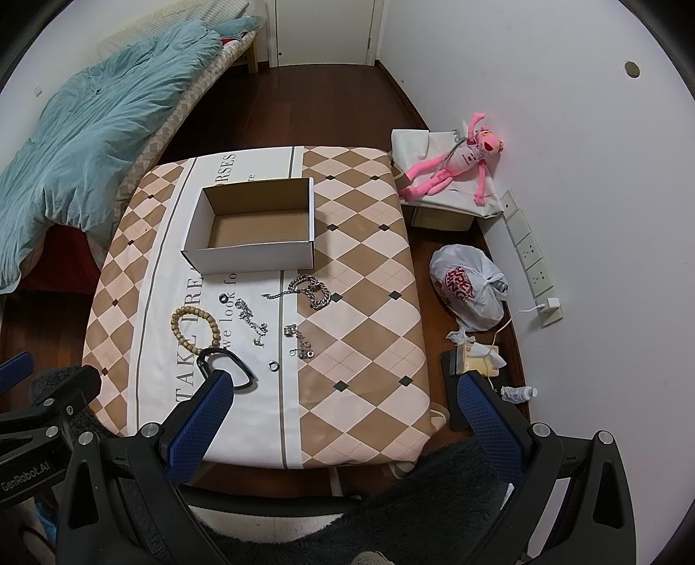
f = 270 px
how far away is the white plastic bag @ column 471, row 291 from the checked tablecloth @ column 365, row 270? About 44.3cm.
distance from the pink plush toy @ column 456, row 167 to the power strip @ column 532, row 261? About 41.1cm.
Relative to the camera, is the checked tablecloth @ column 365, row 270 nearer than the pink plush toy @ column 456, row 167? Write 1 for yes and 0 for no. 1
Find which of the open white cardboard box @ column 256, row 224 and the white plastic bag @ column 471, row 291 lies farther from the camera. The white plastic bag.
